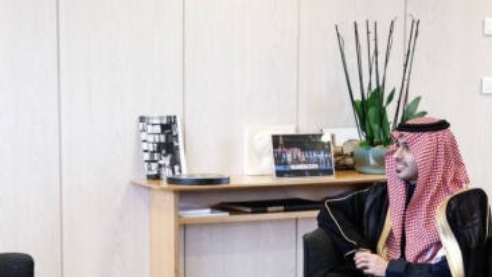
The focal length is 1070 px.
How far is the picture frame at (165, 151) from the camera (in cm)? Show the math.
Edges: (157, 115), (165, 178)
Actual size ≈ 30.5 cm
Apparent size = √((165 - 157)² + (178 - 115)²) = 64 px
Depth = focal length × actual size / apparent size = 1070 × 30.5 / 64 = 509.9 cm
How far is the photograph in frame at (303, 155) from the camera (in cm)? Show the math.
Edges: (272, 155), (333, 155)
Actual size ≈ 30.1 cm
Apparent size = 333 - 272 = 61 px
Depth = focal length × actual size / apparent size = 1070 × 30.1 / 61 = 528.0 cm
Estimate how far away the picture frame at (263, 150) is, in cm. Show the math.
Edges: (243, 132), (295, 132)
Actual size ≈ 26.3 cm
Apparent size = 295 - 243 = 52 px
Depth = focal length × actual size / apparent size = 1070 × 26.3 / 52 = 541.2 cm
